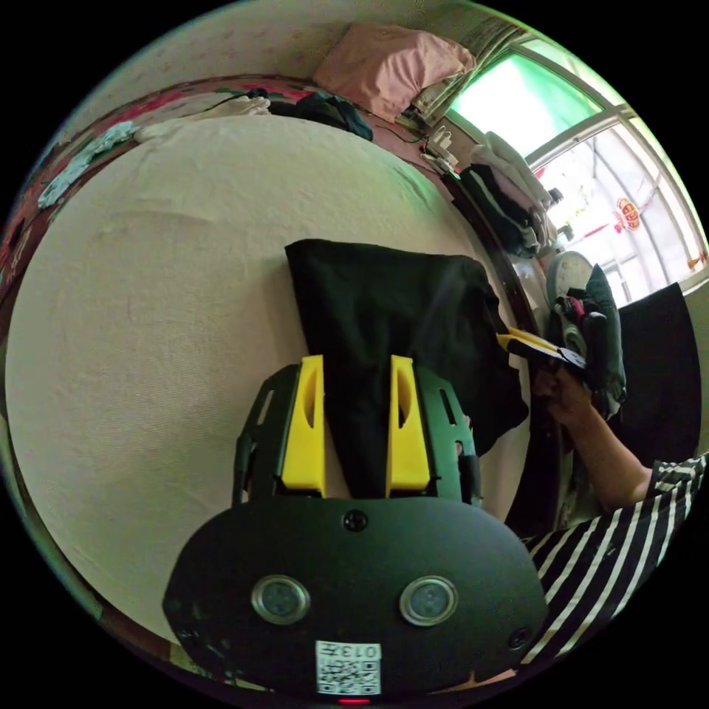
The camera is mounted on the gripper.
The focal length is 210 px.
Do you think point <461, 388> or point <228, 412> is closer to the camera?
A) point <461, 388>
B) point <228, 412>
Answer:
B
How far into the scene is point <197, 212>, counting from the camera?
A) 10.7 cm
B) 15.2 cm
Answer:
B
I want to know how far point <365, 218> is from the camera.
A) 25.5 cm
B) 54.5 cm
Answer:
A
What is the range offset of point <505, 376> behind point <181, 399>?
A) 17.5 cm
B) 29.1 cm
Answer:
A
What distance is point <315, 332> from the camera at?
A) 16.5 cm
B) 24.3 cm
C) 35.6 cm
D) 11.3 cm
Answer:
A
How far is point <197, 212> located from point <315, 332>?
A) 34.4 cm
B) 20.2 cm
C) 58.5 cm
Answer:
B
